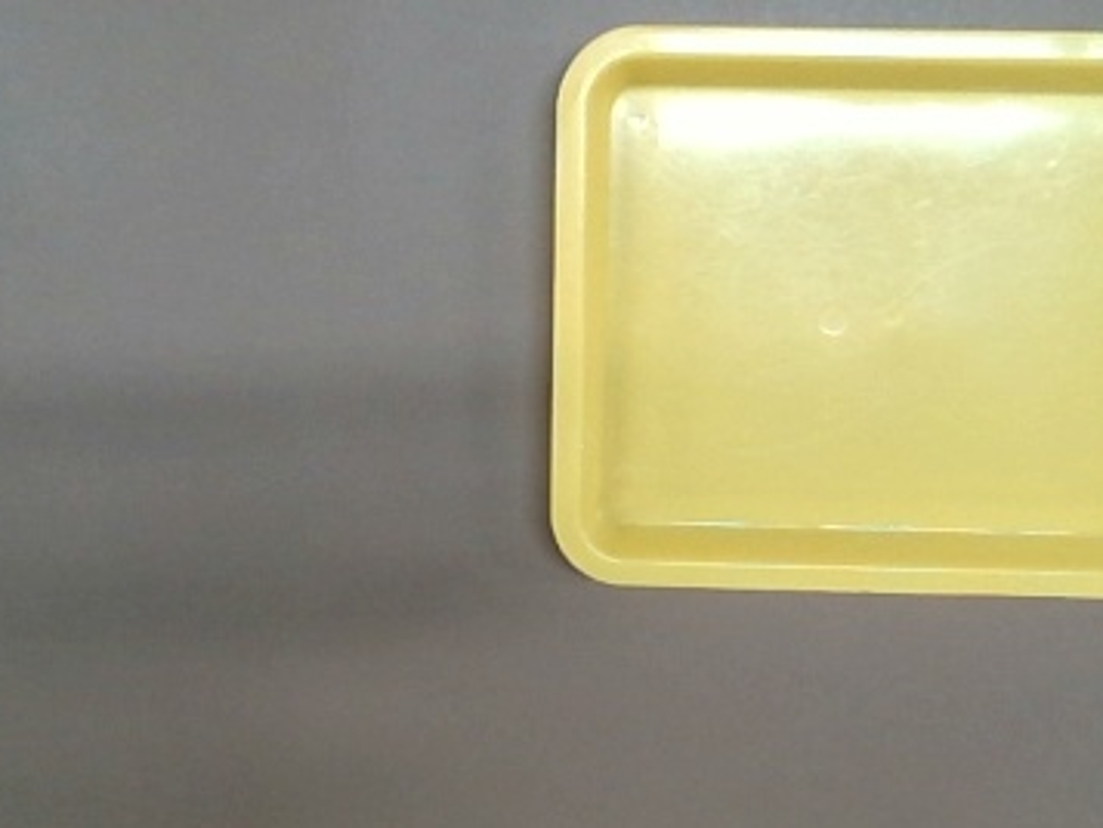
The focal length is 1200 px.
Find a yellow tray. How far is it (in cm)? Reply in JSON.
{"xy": [912, 295], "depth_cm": 58.1}
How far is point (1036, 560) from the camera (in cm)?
59.5
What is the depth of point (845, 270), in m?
0.580
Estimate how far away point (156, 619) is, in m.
0.642
